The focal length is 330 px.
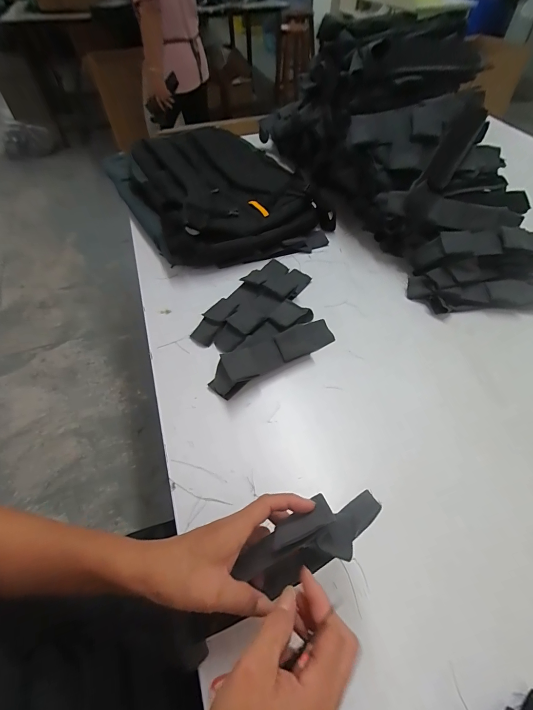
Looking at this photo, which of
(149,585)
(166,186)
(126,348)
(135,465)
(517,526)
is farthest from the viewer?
(126,348)

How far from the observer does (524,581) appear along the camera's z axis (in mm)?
389

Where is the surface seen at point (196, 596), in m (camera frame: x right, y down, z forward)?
(-0.049, 0.170, 0.236)

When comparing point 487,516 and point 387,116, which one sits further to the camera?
point 387,116

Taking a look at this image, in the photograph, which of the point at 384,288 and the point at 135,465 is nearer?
the point at 384,288

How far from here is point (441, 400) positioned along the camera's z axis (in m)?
0.501

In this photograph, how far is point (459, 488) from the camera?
459 mm

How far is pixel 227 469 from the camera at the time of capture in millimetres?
427

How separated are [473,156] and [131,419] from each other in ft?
4.467

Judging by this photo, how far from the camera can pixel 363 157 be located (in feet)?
1.938

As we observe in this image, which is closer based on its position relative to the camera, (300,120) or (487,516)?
(487,516)

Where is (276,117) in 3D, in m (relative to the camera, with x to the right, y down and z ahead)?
(0.028, -0.634, 0.893)

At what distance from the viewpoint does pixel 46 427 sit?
1421mm

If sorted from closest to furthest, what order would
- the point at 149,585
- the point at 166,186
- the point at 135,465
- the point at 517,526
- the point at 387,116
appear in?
the point at 149,585
the point at 517,526
the point at 387,116
the point at 166,186
the point at 135,465

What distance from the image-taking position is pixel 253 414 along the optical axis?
469 mm

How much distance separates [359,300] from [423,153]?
0.272 m

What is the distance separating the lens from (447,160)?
0.561m

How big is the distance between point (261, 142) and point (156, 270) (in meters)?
0.586

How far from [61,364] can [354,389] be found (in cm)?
168.3

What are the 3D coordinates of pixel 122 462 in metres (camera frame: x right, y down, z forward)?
(-0.536, 0.399, 1.253)

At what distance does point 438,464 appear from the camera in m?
0.476

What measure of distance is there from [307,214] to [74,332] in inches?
63.16

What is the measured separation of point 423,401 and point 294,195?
47.8 cm
